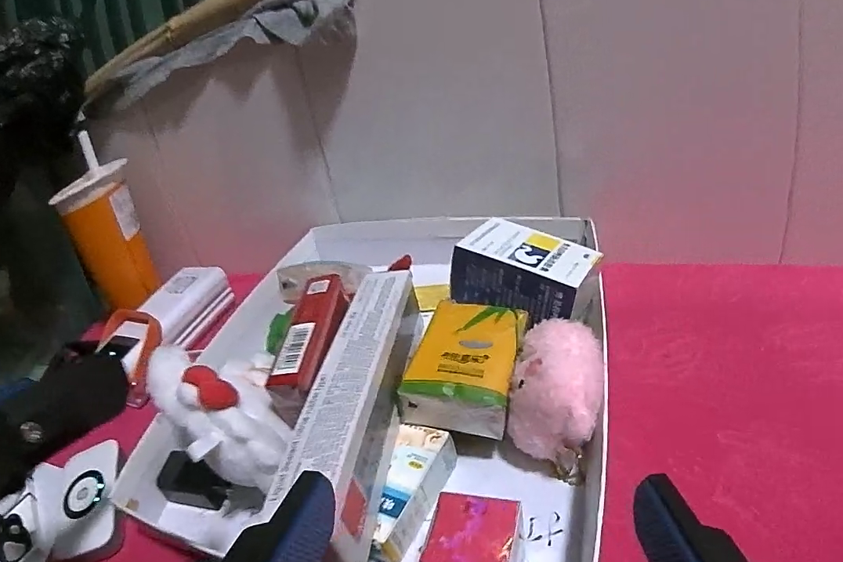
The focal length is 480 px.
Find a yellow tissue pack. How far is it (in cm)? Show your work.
Pixel: (463, 368)
Endpoints: (408, 356), (511, 376)
Size in pixels = sqrt((511 - 408)**2 + (376 - 356)**2) = 105 px
True size ~ 5.3 cm
Depth = focal length * true size / size in pixels = 480 * 5.3 / 105 = 24.2 cm
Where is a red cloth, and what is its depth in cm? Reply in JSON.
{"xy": [842, 436], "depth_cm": 22.0}
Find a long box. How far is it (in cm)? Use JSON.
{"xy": [356, 381], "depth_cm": 20.5}
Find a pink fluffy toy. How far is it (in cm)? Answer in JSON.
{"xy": [561, 389], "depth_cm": 21.1}
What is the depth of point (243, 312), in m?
0.328
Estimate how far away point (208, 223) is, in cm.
43.2
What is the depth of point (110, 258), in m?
0.355
